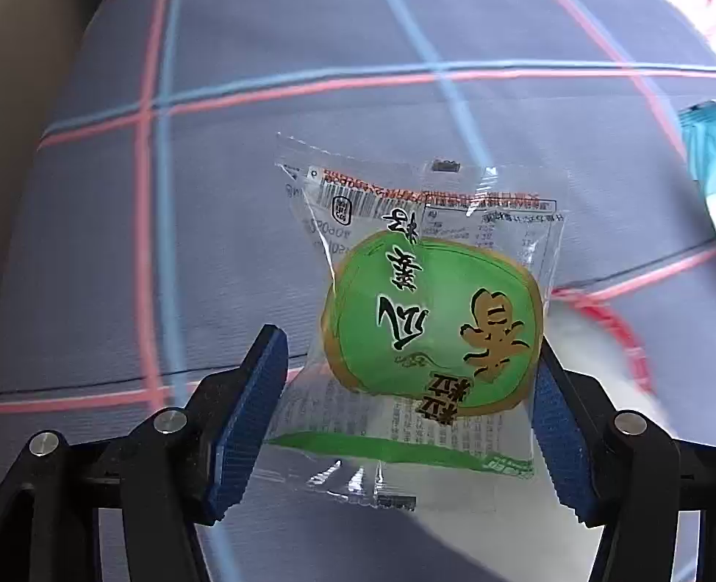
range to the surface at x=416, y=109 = 24 centimeters
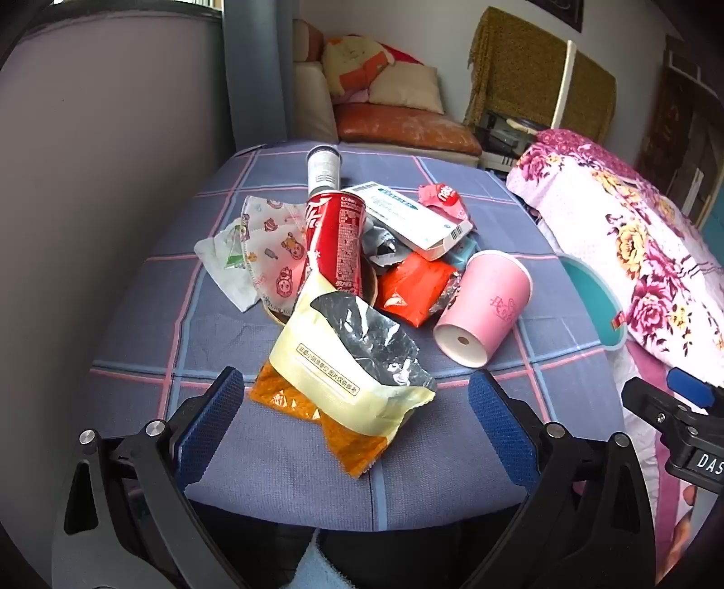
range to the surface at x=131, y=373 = 19 centimeters
